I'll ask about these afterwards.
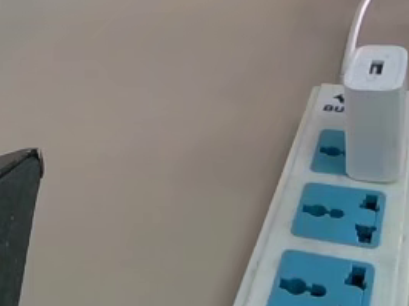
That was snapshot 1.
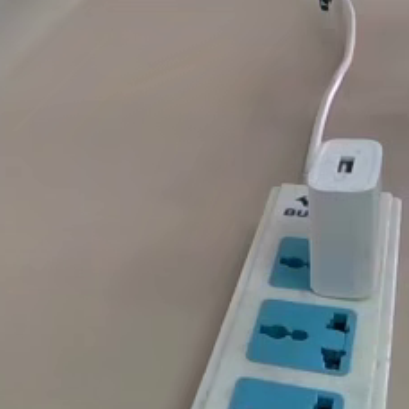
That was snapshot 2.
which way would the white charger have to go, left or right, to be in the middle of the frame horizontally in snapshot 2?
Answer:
Left.
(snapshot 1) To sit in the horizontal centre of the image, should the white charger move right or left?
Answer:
Left.
